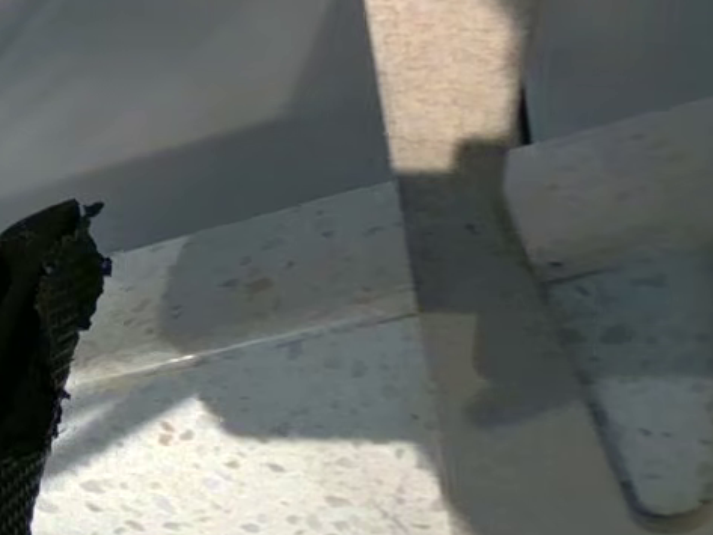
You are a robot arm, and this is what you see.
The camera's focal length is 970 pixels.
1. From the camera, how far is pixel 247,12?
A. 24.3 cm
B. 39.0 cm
B
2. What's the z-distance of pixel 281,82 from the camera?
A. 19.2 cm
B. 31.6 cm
B
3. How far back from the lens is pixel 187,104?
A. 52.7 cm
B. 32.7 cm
B
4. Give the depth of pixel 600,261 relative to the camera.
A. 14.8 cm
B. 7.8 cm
A
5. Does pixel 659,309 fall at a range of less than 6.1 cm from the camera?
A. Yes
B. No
B
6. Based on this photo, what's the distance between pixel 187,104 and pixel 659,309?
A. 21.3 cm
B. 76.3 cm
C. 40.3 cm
A
